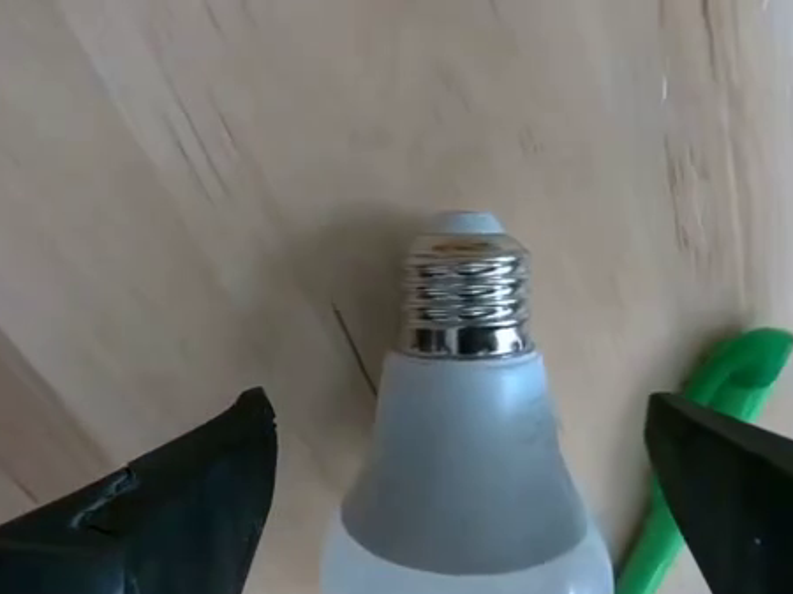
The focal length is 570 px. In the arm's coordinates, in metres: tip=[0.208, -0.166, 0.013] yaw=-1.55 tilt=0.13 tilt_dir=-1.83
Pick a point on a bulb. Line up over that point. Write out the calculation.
Bulb: at (467, 552)
Going straight down, the gripper lands at: (469, 416)
Offset right in the picture ≈ -0.004 m
Offset up in the picture ≈ -0.012 m
Picture right, in the arm's axes = (cos(yaw), sin(yaw)) = (cos(-1.55), sin(-1.55)) = (0.021, -1.000)
Picture up, in the arm's axes = (-sin(yaw), cos(yaw)) = (1.000, 0.021)
Move = offset right * picture right + offset up * picture up = -0.004 * (0.021, -1.000) + (-0.012) * (1.000, 0.021) = (-0.012, 0.004) m
Goal = tip + move = (0.208, -0.166) + (-0.012, 0.004) = (0.196, -0.162) m
Distance to move = sqrt((-0.012)^2 + 0.004^2) = 0.013 m
Already lined up (within 0.02 m)? 0.013 < 0.02, so yes
